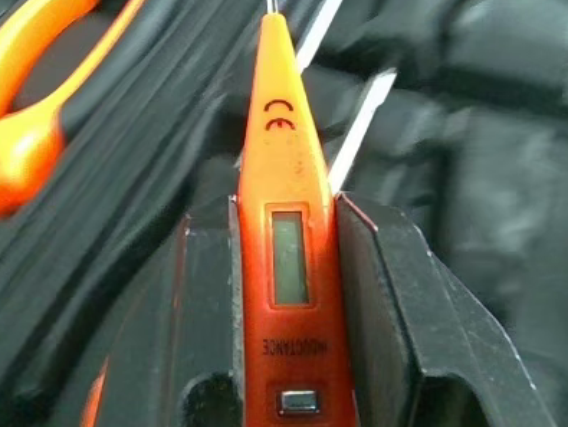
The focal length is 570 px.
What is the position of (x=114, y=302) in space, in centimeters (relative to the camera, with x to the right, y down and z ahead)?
(-3.5, 1.8, 11.3)

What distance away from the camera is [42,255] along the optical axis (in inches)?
4.44

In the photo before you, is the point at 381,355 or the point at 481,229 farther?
the point at 481,229

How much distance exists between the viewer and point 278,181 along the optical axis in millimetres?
89

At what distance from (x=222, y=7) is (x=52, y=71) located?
2.04 inches

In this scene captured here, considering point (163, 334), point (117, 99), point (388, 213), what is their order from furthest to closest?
point (117, 99) > point (388, 213) > point (163, 334)

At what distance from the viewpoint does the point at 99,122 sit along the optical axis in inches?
5.24

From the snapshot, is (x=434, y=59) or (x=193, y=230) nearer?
(x=193, y=230)

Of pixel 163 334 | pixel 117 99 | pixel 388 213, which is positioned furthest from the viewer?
pixel 117 99

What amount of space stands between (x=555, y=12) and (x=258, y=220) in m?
0.124

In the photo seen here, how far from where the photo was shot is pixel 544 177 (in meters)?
0.128

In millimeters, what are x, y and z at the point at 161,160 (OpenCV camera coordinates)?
(-29, -12, 130)

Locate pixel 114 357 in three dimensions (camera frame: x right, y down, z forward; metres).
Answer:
(-0.019, 0.016, 0.064)

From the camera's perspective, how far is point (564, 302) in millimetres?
124

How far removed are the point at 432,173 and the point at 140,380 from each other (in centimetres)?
9.2

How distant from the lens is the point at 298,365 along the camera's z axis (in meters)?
0.079

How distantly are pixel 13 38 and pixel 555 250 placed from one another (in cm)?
15.2

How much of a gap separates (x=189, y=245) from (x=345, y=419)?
0.032 metres

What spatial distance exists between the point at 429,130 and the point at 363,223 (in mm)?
65

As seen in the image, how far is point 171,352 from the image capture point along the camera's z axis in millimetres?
61

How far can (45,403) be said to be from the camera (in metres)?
0.103

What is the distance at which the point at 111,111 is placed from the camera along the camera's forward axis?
135 millimetres

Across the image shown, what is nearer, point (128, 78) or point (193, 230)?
point (193, 230)
